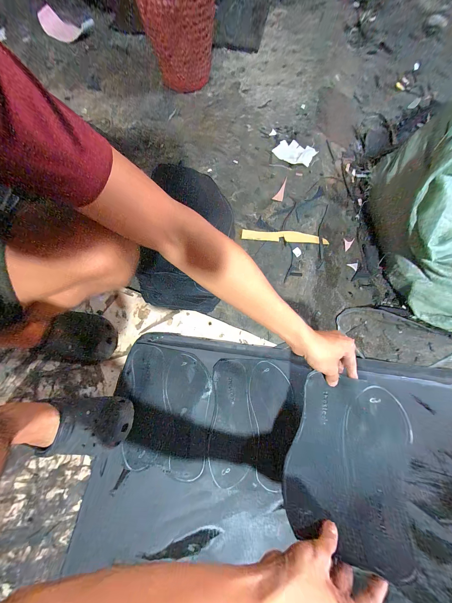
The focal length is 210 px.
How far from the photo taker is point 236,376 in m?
0.494

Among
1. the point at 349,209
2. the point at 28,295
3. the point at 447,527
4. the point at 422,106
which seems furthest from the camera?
the point at 422,106

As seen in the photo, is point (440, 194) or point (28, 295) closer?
point (28, 295)

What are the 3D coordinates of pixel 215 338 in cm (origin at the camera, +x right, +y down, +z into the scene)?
(-2.6, 9.0, 51.7)

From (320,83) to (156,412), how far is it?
132.2 centimetres

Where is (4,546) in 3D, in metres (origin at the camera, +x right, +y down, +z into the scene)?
(-0.434, 0.478, 0.412)

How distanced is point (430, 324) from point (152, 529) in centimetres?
79.5

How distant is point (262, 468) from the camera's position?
0.431 m

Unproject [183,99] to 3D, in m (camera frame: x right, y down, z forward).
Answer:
(-0.126, -0.604, 0.631)

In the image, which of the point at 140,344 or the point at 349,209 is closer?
the point at 140,344

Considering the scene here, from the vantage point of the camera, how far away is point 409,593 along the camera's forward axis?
39.6 centimetres

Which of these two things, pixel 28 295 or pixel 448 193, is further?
pixel 448 193

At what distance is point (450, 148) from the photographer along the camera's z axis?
1.421 ft

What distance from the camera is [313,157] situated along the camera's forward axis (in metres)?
0.663

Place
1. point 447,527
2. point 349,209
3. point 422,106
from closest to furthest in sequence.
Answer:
1. point 447,527
2. point 349,209
3. point 422,106

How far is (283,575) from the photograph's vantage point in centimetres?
24.2

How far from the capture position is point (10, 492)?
1.447ft

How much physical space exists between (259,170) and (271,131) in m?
0.152

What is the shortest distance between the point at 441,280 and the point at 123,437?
2.651 feet

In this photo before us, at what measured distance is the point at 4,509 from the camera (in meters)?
0.431

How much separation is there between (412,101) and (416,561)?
5.023 feet

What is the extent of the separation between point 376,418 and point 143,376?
0.479m

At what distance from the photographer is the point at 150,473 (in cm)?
43.2
